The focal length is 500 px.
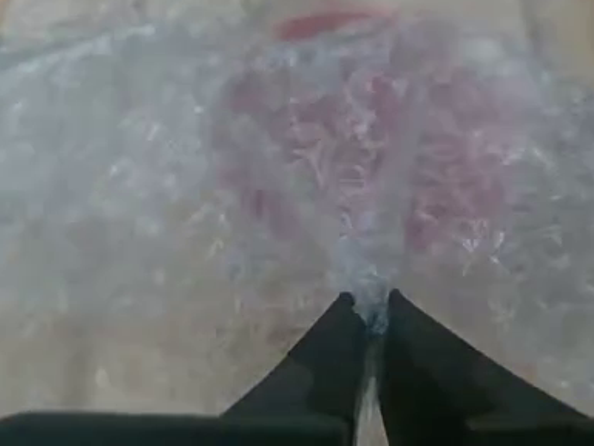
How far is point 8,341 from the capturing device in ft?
0.649

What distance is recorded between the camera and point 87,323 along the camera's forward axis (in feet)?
0.668

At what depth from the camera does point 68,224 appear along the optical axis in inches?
8.66

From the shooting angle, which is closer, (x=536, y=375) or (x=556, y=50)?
(x=536, y=375)

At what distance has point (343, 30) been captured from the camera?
28.2cm

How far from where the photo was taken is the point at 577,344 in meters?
0.220

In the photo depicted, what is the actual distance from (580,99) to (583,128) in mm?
21

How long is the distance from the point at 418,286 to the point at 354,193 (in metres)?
0.052

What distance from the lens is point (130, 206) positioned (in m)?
0.226

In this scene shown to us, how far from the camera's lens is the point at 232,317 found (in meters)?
0.209

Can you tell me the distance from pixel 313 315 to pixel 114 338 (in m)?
0.081

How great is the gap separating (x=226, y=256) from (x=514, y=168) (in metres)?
0.153

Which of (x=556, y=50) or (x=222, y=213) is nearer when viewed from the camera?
(x=222, y=213)

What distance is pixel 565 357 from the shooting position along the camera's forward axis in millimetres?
217

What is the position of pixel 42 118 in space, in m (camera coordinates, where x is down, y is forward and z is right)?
(-0.050, 0.240, -0.120)

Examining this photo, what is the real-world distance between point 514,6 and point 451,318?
0.216 meters

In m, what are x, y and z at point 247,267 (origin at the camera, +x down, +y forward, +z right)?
(0.019, 0.218, -0.021)

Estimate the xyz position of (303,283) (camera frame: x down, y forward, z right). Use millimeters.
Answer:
(26, 217, 3)

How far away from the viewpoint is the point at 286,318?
0.692 ft

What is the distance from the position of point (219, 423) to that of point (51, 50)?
272 millimetres
